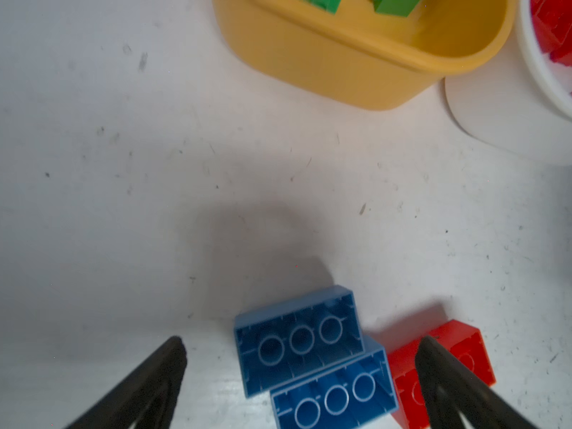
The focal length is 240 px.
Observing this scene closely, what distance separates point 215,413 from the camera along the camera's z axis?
0.444 feet

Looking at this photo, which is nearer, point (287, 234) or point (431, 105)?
point (287, 234)

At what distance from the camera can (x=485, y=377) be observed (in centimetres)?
13.9

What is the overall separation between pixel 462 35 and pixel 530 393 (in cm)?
23.7

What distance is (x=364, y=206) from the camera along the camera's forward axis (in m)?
0.161

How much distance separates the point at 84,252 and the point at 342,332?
141 mm

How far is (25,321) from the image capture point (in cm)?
12.5

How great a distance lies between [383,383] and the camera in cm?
13.0

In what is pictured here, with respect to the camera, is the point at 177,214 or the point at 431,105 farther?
the point at 431,105

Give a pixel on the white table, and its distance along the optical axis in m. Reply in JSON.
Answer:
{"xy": [105, 186], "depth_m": 0.136}

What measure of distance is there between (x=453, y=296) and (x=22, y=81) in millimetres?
287

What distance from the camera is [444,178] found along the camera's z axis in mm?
174

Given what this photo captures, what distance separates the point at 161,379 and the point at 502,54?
213 mm

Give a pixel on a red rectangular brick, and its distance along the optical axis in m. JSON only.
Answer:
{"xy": [474, 341], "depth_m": 0.141}

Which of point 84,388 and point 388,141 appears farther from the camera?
point 388,141

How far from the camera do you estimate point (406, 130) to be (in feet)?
0.562

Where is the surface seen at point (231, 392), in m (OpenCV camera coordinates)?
(-0.030, 0.092, 0.137)

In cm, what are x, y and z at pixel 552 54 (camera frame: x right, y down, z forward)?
(23.6, -13.2, 19.6)

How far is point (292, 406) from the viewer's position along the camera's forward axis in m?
0.121
